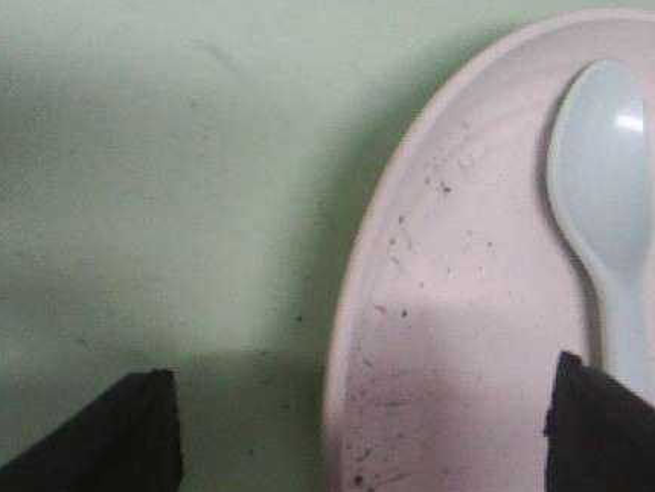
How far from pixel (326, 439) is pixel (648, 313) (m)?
0.112

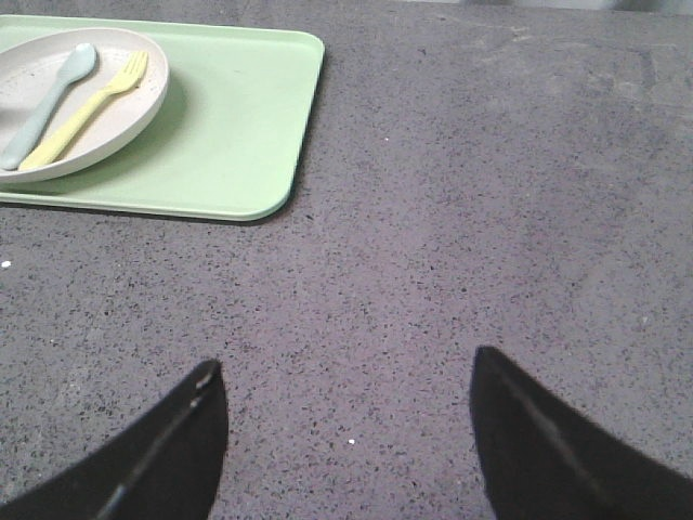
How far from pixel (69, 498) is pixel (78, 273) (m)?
0.333

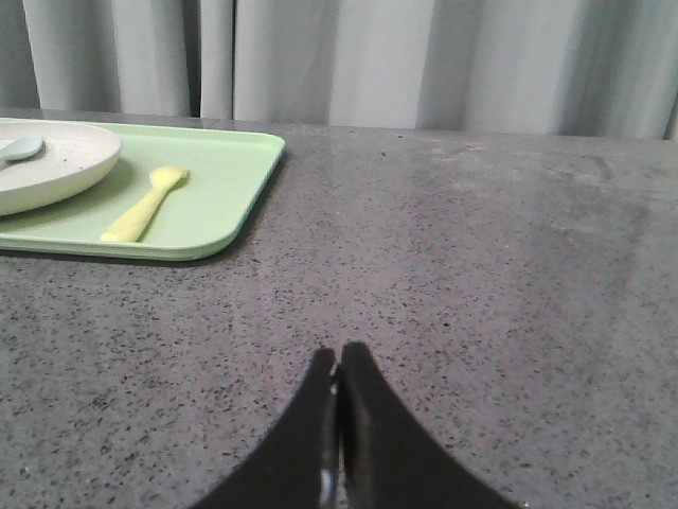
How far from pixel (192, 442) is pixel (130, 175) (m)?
0.311

